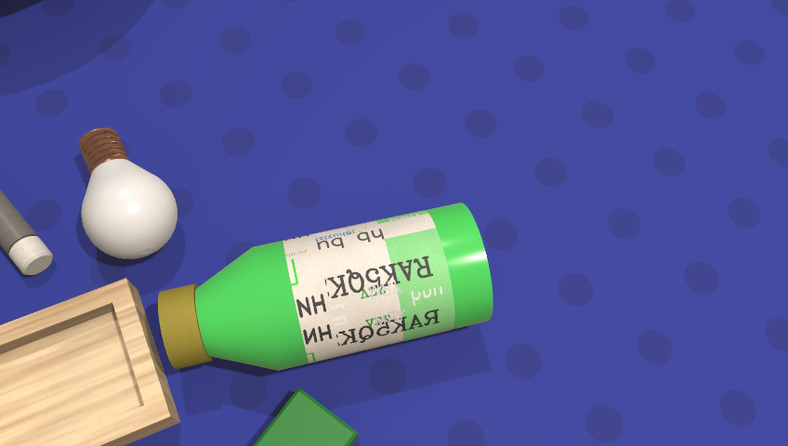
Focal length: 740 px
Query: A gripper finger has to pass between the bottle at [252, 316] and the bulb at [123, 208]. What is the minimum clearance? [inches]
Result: 0.9 inches
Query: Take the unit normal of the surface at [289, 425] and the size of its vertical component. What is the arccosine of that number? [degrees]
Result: 0 degrees
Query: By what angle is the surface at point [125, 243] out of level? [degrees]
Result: 64 degrees
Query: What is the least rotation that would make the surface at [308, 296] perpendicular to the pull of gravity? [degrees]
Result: 16 degrees
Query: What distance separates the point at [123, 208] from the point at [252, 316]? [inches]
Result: 2.8 inches
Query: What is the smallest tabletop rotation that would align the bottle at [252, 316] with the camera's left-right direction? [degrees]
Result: 14 degrees
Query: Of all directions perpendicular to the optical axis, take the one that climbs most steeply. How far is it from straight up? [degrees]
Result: 68 degrees
